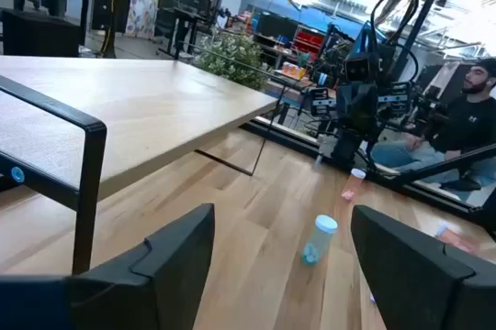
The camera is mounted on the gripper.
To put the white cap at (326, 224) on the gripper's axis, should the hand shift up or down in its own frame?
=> To aim directly at the white cap at (326, 224), the end effector must shift, in its own frame, down.
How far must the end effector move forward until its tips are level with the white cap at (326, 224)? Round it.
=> Projected onto the approach axis, the distance from the fingertips to the white cap at (326, 224) comes to 8 in.
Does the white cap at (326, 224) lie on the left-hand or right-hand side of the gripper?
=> Relative to my fingers, the white cap at (326, 224) is on my right.
